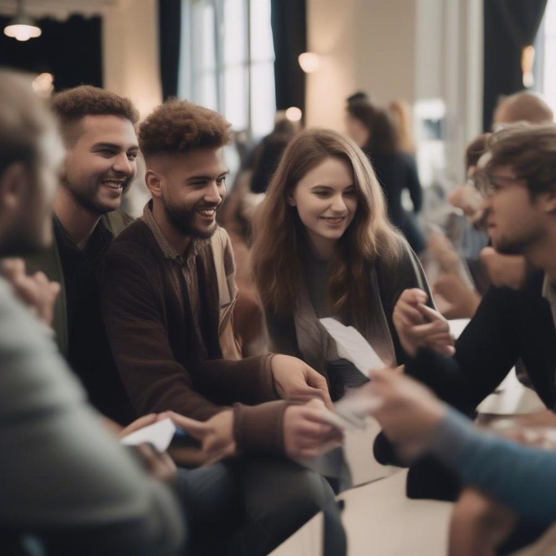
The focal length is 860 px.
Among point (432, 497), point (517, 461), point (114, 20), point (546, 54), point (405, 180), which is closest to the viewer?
point (517, 461)

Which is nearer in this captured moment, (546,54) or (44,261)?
(44,261)

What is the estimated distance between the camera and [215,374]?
84.4 inches

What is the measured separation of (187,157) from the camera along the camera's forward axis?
7.09 feet

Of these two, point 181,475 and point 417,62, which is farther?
point 417,62

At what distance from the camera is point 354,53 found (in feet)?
28.1

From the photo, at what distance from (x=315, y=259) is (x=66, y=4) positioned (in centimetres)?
1243

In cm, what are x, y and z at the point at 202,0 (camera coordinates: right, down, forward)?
(-109, -398, 1231)

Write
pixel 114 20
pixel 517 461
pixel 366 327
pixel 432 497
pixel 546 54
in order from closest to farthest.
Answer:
pixel 517 461
pixel 432 497
pixel 366 327
pixel 546 54
pixel 114 20

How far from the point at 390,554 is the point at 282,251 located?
3.94 feet

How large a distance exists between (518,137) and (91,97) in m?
1.14

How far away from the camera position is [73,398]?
2.70 ft

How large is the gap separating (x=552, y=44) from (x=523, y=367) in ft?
17.2

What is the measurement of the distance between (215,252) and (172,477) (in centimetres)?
108

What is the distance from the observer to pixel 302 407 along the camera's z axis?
5.25 ft

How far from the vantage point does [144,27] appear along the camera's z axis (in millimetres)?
13273

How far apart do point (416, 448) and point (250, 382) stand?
101 cm

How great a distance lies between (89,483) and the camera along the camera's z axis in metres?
0.81

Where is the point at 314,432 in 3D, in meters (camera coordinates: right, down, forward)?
(0.07, 0.28, 1.58)

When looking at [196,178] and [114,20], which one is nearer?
[196,178]

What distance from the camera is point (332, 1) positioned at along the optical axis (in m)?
8.81

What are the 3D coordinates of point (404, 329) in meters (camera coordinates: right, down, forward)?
(0.29, 0.12, 1.93)

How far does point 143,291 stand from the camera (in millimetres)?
2029
